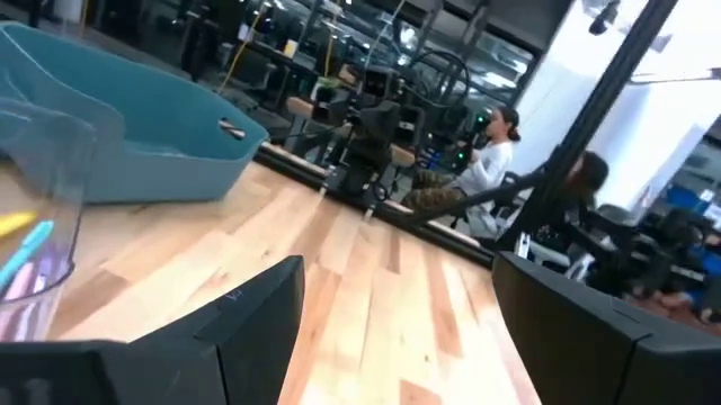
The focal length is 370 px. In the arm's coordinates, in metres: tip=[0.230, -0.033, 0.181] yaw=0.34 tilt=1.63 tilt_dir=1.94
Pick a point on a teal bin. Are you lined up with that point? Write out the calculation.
Teal bin: pixel (169, 158)
Spot straight below the gripper: below the picture
Error right in the picture ≈ -0.196 m
Error up in the picture ≈ 0.300 m
Picture right, in the arm's axes = (cos(yaw), sin(yaw)) = (cos(0.34), sin(0.34)) = (0.943, 0.333)
Picture up, in the arm's axes = (-sin(yaw), cos(yaw)) = (-0.333, 0.943)
Move = error right * picture right + error up * picture up = -0.196 * (0.943, 0.333) + 0.300 * (-0.333, 0.943) = (-0.285, 0.218) m
New position = tip + move = (0.230, -0.033) + (-0.285, 0.218) = (-0.055, 0.185) m
Distance to move = sqrt((-0.285)^2 + 0.218^2) = 0.359 m
Lined up (within 0.02 m)? 0.359 >= 0.02, so no
